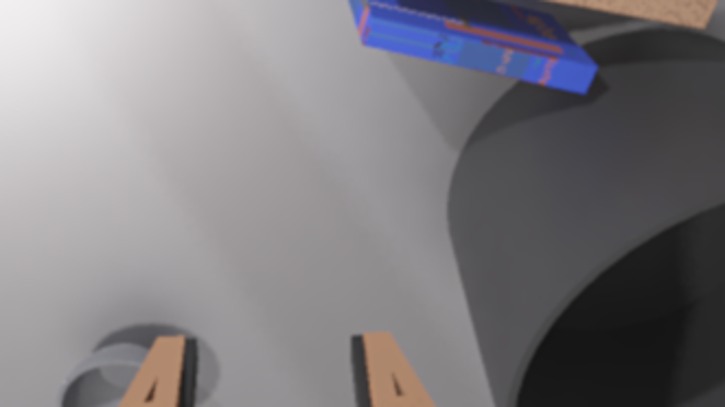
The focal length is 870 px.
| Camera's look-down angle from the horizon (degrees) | 56° |
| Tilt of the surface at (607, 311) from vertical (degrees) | 90° |
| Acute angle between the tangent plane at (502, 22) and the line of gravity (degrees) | 0° |
